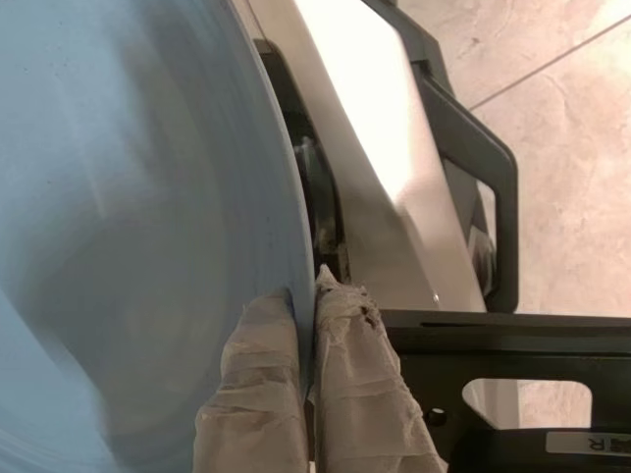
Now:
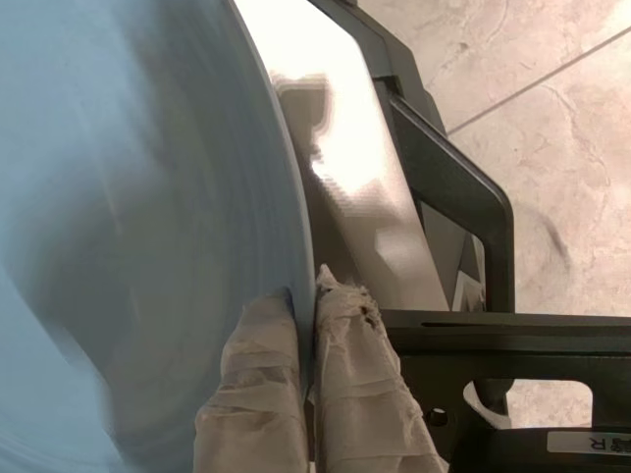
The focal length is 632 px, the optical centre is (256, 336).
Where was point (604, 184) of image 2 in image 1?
[591, 157]
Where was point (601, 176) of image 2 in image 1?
[589, 149]
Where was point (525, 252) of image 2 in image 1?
[526, 214]
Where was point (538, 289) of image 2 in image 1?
[536, 248]
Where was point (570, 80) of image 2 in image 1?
[564, 69]
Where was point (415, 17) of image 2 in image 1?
[435, 16]
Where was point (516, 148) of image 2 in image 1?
[519, 127]
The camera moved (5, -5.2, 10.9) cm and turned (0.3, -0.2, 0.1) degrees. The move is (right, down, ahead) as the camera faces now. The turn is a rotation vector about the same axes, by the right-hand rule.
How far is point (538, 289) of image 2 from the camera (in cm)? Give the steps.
Same point in image 1: (536, 248)
Lens distortion: small
Without the rotation = (536, 248) rotated by (-0.3, 0.2, -0.1) degrees = (538, 251)
Shift in y = 251 - 289 = -38 px
Pixels from centre = 251 - 336 = -85 px
Depth = (focal length × move down - pixels from centre × move ahead) / shift = (632 × (-5.2) - (-85) × 10.9) / (-38) = (-3286.4 - (-926.5)) / (-38) = -2359.9 / (-38) = 62.1 cm
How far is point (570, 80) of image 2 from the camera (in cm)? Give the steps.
Same point in image 1: (564, 69)
Lens distortion: small
Without the rotation = (564, 69) rotated by (-0.3, 0.2, -0.1) degrees = (566, 72)
Shift in y = 72 - 80 = -8 px, too small to triangulate
Depth ≈ 53.2 cm
